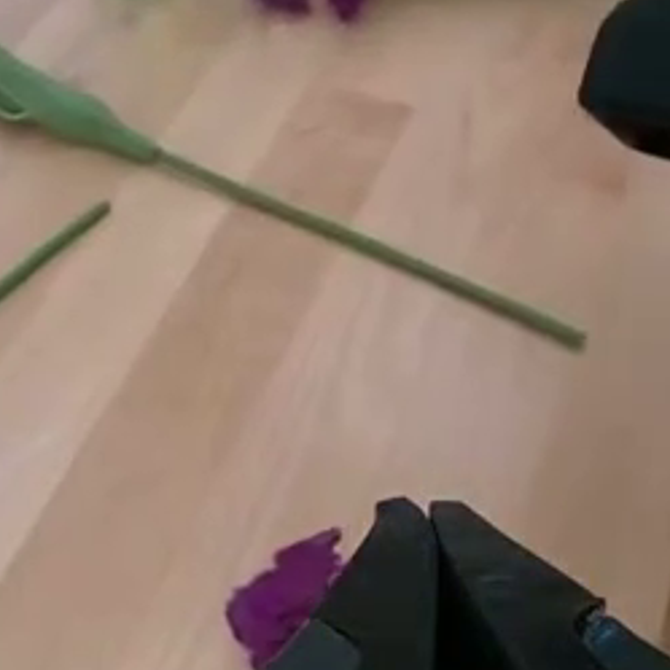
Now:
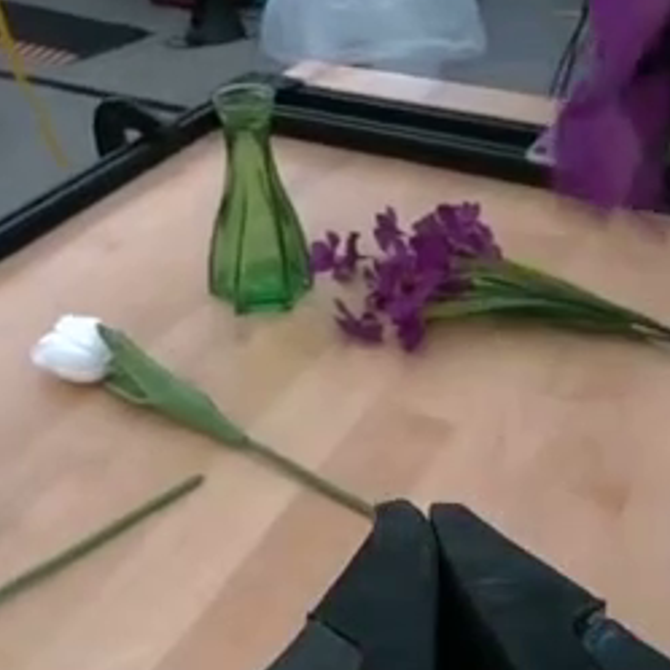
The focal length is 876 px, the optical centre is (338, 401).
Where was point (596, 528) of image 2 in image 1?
[593, 219]
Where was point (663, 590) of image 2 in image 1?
out of view
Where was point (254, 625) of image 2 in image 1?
[195, 381]
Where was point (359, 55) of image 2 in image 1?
out of view
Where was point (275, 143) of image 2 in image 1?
out of view
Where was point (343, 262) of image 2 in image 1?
out of view
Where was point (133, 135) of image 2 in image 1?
out of view
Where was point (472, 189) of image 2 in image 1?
out of view
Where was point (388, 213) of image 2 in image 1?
out of view
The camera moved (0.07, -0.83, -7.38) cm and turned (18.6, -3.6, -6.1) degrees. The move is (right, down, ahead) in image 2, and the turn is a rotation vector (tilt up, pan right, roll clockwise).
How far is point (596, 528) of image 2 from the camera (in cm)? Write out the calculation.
In image 1: (593, 219)
Lens distortion: small
Without the rotation = (593, 219) rotated by (-18.6, 3.6, 6.1) degrees = (655, 537)
Parallax in x = 655 - 596 = 59 px
Pixels from centre = 655 - 338 = 317 px
Depth = (focal length · move right - pixels from centre · move ahead) / parallax = (876 · 0.07 - 317 · (-7.38)) / 59 = (61.32 - (-2339.46)) / 59 = 2400.78 / 59 = 40.7 cm
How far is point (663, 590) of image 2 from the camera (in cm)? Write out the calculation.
In image 1: out of view, so can't triangulate
Estimated depth ≈ 37.2 cm
